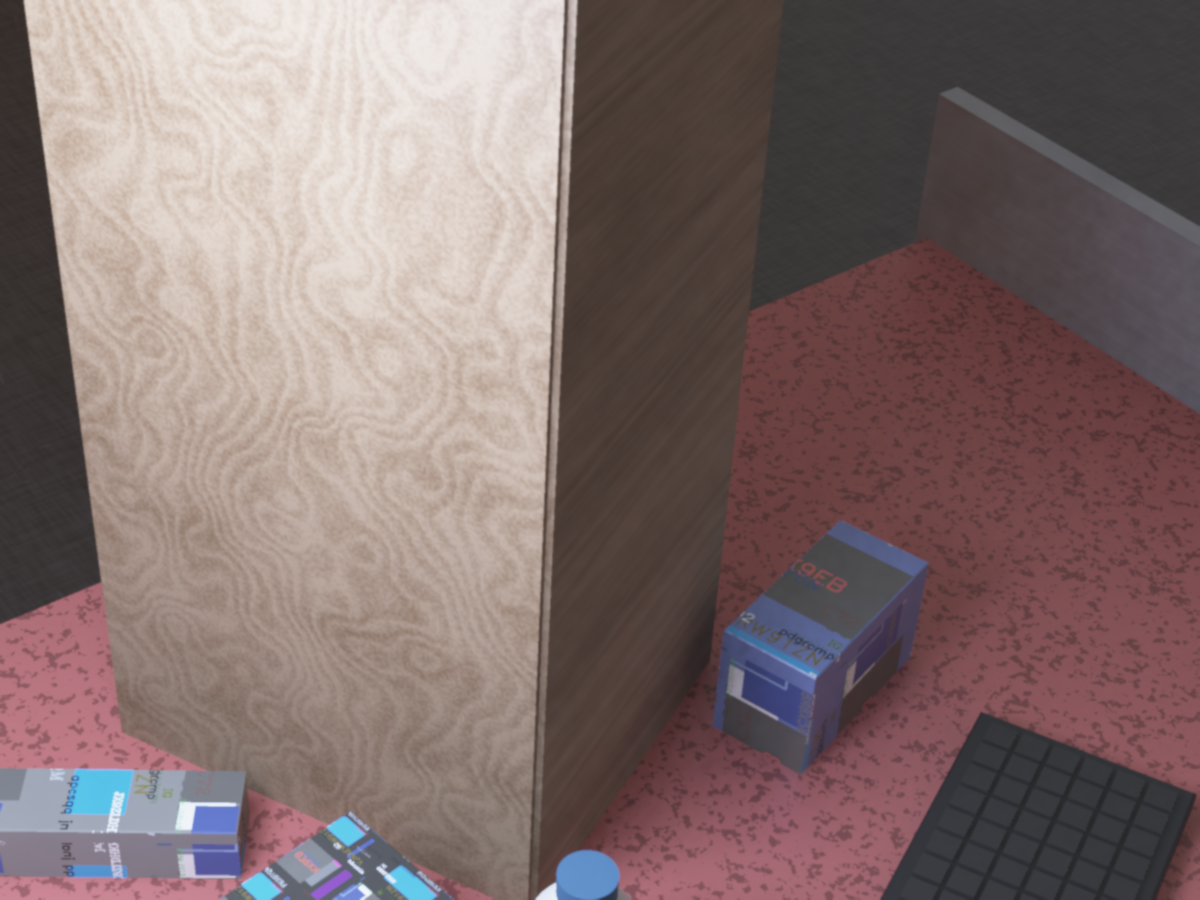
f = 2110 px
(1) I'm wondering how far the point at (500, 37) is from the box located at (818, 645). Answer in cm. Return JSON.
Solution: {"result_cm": 48.3}
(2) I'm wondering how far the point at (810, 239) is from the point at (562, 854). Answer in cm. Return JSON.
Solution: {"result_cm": 176.9}
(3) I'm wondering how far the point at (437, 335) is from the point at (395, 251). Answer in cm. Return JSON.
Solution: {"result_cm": 4.2}
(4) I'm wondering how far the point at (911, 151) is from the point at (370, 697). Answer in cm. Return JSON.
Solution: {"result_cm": 207.3}
